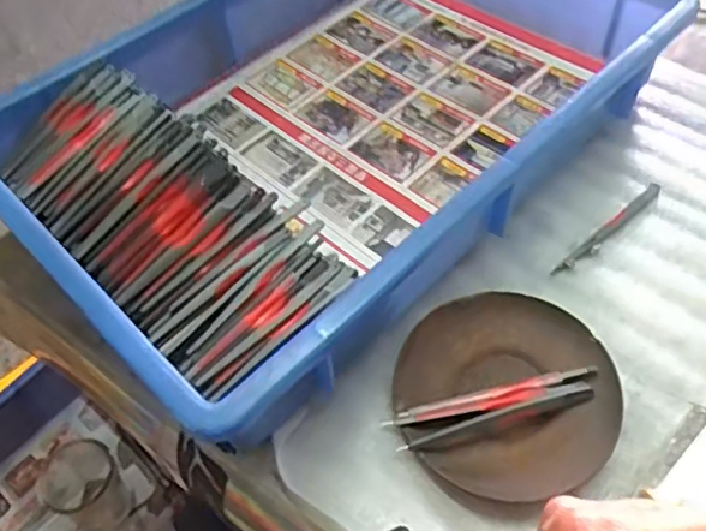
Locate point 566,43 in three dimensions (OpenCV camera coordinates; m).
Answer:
(0.175, -0.182, 0.543)

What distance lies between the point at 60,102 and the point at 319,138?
0.177 m

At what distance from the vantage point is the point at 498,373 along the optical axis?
0.378 meters

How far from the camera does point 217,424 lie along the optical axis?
29.8cm

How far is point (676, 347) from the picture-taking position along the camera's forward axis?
38.6cm

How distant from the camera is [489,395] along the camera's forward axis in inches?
14.37

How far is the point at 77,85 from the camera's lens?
0.444 metres

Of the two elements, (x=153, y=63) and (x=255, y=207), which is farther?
(x=153, y=63)

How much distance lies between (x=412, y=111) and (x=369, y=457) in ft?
0.889

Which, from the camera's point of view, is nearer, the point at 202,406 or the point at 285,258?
the point at 202,406

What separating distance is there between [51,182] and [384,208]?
8.38 inches

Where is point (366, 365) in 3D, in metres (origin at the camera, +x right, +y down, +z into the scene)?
(0.008, 0.056, 0.386)

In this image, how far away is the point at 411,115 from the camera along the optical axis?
0.508m

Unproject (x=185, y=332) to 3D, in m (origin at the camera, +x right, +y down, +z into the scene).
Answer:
(-0.094, 0.037, 0.387)

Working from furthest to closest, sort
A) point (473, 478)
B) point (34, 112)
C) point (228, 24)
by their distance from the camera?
point (228, 24)
point (34, 112)
point (473, 478)

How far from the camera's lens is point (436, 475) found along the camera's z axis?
343 mm

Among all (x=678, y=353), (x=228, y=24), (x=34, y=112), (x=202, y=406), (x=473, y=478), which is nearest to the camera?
(x=202, y=406)

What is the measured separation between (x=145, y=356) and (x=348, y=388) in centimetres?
11.7

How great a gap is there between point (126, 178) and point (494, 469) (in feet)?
0.880

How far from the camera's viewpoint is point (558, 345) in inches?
14.98

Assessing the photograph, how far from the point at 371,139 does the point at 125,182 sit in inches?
7.05

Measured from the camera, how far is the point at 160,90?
1.593ft
